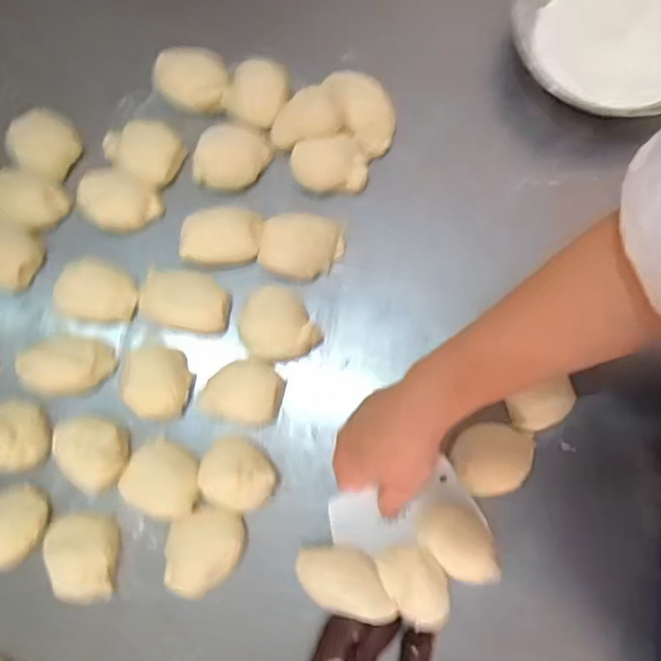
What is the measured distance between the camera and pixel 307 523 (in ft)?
1.67

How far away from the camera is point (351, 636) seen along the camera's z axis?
47.1cm

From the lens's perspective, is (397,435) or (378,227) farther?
(378,227)

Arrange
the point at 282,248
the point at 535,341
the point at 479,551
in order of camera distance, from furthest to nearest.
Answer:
1. the point at 282,248
2. the point at 479,551
3. the point at 535,341

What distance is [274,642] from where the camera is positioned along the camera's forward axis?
489 millimetres

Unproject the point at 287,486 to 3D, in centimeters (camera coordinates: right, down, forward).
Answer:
(-3.8, 13.8, 51.3)

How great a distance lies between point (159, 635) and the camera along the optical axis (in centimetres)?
50.0

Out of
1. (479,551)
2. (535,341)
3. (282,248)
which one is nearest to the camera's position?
(535,341)

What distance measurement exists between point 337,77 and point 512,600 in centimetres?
49.5

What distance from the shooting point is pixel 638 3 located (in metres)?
0.54

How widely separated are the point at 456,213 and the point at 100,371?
0.37 metres

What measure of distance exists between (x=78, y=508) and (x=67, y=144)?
0.35 m

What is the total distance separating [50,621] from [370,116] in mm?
534

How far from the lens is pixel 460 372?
1.274 ft

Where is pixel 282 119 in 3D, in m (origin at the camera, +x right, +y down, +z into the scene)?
(-0.045, -0.198, 0.544)

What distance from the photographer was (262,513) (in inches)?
20.05

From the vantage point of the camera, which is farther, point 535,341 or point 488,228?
point 488,228

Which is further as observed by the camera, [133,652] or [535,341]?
[133,652]

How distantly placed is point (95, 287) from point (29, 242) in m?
0.09

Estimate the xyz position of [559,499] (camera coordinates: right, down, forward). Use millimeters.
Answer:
(210, 155, 532)

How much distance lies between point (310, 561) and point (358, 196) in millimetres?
333

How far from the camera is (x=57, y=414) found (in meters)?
0.52

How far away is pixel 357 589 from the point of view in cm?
46.3
